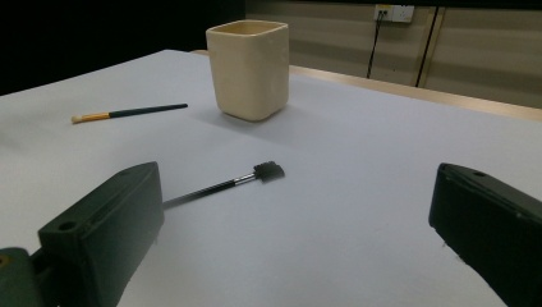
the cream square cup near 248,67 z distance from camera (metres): 0.32
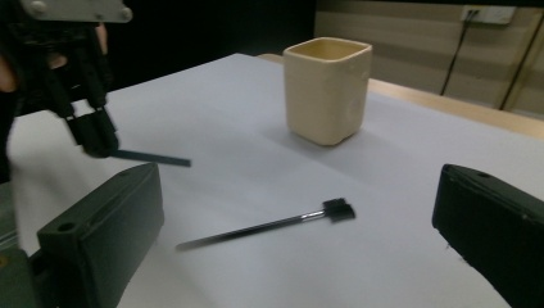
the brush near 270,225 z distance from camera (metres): 0.25
